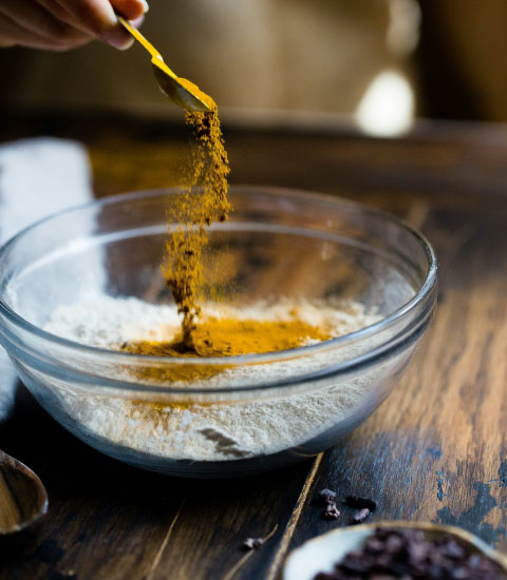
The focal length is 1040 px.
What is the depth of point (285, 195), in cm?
67.1
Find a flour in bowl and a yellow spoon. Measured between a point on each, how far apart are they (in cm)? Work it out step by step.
Flour in bowl: pixel (217, 416), depth ≈ 49.6 cm
Yellow spoon: pixel (170, 78), depth ≈ 52.7 cm
Gap across the image ≈ 16.9 cm
Depth gap = 52.7 - 49.6 = 3.1 cm
Total distance = sqrt(gap across the image^2 + depth gap^2) = sqrt(16.9^2 + 3.1^2) = 17.2 cm
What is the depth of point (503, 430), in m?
0.558
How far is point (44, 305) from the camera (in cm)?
62.0
